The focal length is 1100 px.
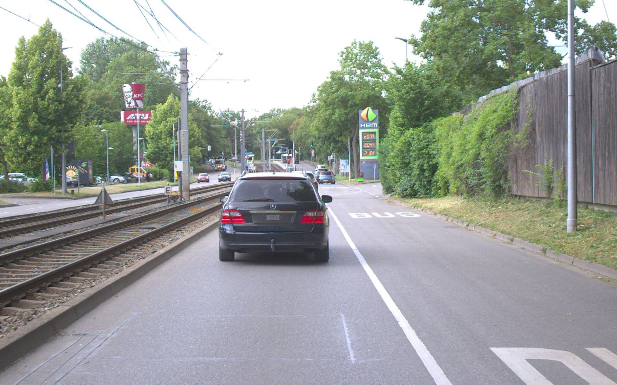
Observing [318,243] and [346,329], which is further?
[318,243]

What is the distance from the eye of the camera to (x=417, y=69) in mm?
51371

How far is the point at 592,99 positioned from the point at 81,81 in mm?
57783

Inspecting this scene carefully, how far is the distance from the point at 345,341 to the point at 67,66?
68.9 metres

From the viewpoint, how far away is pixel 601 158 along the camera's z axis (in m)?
23.1

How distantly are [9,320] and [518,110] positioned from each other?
22.5 m

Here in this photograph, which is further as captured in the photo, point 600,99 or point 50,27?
point 50,27

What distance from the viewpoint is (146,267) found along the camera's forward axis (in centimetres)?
1538

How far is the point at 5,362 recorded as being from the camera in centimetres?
807

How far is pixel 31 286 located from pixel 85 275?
0.94 meters

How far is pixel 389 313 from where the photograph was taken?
37.9 ft

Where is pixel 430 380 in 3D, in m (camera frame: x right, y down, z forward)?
(0.91, 1.39, 8.03)

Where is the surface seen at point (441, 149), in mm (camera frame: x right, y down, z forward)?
(5772, -1657, 47035)

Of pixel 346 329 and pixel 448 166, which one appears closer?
pixel 346 329

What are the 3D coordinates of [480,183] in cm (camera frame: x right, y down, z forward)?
(554, -16, 3512)

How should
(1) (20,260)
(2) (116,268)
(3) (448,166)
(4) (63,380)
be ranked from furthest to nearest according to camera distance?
(3) (448,166) → (1) (20,260) → (2) (116,268) → (4) (63,380)

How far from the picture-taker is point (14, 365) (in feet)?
27.2

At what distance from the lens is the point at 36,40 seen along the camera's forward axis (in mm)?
76041

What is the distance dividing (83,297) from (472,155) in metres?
25.7

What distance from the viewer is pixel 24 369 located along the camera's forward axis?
27.5ft

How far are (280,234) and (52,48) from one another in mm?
63243

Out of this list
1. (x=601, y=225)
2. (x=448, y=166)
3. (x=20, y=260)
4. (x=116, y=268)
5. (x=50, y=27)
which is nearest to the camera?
(x=116, y=268)

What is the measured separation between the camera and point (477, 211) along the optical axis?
106 feet
